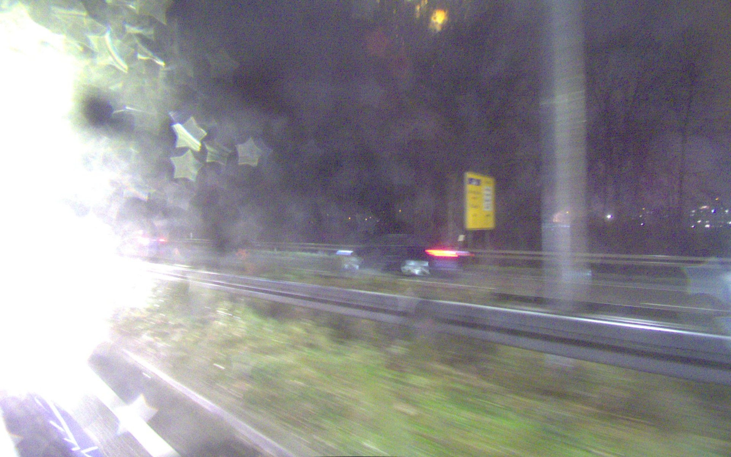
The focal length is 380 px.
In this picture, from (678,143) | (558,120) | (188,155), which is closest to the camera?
(558,120)

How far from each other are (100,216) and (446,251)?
85.1 meters

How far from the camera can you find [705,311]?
671 cm

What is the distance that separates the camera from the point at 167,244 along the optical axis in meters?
29.3

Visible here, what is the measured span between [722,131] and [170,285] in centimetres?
4160

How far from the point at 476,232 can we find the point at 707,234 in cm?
1043

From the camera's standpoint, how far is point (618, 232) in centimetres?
1440

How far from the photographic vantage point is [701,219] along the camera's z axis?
1562 cm

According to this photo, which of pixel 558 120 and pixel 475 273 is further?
pixel 475 273

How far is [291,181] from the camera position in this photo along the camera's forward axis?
196 ft

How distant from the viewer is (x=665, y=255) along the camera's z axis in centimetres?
1328

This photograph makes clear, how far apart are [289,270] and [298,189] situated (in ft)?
176

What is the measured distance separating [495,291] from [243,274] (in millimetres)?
6061

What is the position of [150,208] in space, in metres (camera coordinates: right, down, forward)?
(-32.77, -2.80, 59.54)

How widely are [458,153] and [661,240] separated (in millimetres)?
13443

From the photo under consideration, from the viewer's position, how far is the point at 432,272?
1171cm

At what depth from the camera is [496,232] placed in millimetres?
16661

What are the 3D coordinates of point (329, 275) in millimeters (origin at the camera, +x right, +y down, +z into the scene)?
(-439, 663, 5404)

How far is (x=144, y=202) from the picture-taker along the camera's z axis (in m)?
60.2

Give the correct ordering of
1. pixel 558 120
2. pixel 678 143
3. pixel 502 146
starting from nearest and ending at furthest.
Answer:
pixel 558 120 → pixel 502 146 → pixel 678 143

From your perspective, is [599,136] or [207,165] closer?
[599,136]

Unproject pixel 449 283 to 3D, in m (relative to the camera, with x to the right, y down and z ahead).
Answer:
(2.50, 1.55, 10.66)

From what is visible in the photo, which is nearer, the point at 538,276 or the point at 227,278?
the point at 227,278
